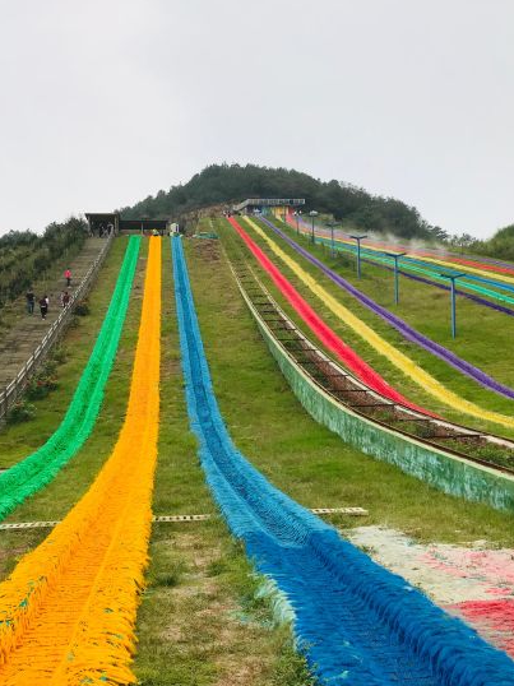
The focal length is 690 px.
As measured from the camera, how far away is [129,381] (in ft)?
81.2

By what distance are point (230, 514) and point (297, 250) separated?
4566 centimetres

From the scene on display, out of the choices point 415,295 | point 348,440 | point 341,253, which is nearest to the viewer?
point 348,440

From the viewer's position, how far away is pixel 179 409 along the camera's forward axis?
833 inches

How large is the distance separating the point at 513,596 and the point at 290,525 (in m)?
3.04

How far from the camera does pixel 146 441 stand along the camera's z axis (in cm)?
1702

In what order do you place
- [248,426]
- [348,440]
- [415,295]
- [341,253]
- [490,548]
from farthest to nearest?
[341,253] → [415,295] → [248,426] → [348,440] → [490,548]

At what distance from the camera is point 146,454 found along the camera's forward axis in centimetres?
1534

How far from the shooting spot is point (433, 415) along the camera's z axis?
17514mm

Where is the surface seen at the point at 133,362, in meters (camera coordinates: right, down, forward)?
(-4.91, 0.79, 27.30)

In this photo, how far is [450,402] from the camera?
2088 cm

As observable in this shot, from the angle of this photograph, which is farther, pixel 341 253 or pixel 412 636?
pixel 341 253

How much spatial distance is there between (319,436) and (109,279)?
28.1m

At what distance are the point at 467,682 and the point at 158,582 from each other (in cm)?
331

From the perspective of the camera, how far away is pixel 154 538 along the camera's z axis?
26.9ft

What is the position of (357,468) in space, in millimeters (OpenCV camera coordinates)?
(1926, 2407, 13240)

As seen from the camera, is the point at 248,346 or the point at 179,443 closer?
the point at 179,443

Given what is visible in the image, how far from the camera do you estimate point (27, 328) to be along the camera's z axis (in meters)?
31.3

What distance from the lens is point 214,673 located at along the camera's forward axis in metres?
4.28

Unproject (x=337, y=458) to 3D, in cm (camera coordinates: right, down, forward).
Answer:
(167, 241, 1442)

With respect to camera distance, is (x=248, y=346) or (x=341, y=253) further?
(x=341, y=253)

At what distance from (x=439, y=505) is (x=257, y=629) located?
5433 millimetres

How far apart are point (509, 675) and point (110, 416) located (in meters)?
18.1
